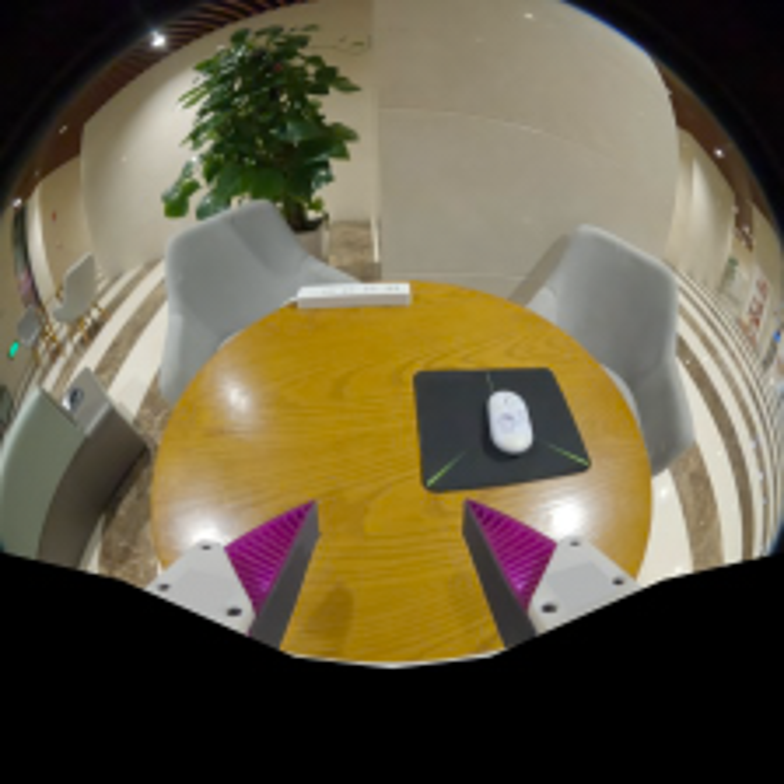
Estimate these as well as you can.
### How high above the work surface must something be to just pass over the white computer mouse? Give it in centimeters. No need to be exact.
It reaches 3 cm.

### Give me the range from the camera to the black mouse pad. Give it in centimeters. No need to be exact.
Its depth is about 39 cm.

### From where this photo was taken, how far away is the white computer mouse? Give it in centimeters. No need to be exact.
It's 40 cm away.

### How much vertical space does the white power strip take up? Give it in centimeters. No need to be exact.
It's 3 cm tall.

